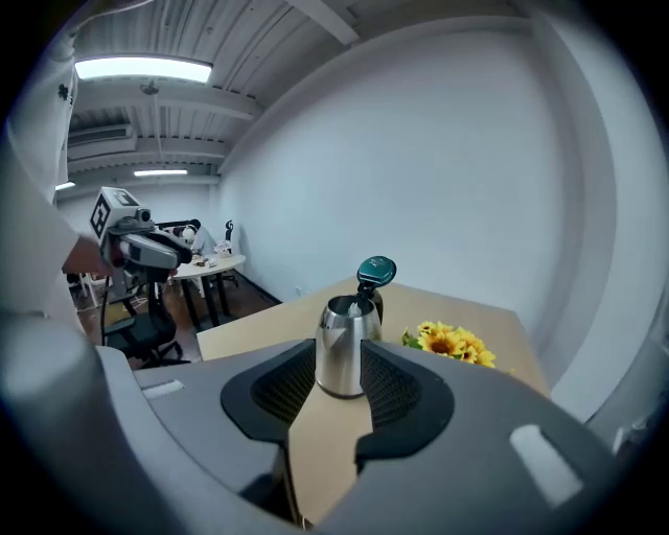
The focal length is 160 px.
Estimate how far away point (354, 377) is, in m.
0.266
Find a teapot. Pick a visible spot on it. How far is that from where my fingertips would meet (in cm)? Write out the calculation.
Where the fingertips would meet: pixel (325, 339), depth ≈ 10.7 cm
Teapot: pixel (340, 355), depth ≈ 26.5 cm
Forward = object depth - fingertip depth = 26.5 - 10.7 = 15.8 cm
Right of the fingertips ≈ 1.6 cm
Down from the fingertips ≈ 11.2 cm
Distance = sqrt(forward^2 + right^2 + down^2) = sqrt(15.8^2 + 1.6^2 + 11.2^2) = 19.4 cm
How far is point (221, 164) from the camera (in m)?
3.318
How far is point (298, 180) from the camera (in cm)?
142.9
